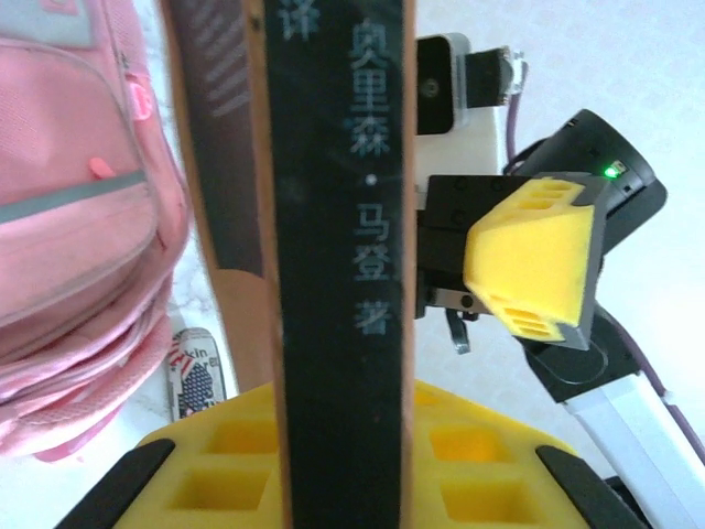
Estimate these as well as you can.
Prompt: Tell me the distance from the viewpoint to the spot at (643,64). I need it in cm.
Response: 60.9 centimetres

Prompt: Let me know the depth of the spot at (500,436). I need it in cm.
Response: 6.6 centimetres

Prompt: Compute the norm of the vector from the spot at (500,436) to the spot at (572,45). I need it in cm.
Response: 72.6 centimetres

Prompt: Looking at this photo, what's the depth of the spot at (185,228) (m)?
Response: 0.393 metres

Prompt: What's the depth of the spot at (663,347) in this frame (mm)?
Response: 640 millimetres

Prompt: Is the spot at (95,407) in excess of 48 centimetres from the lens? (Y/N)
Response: N

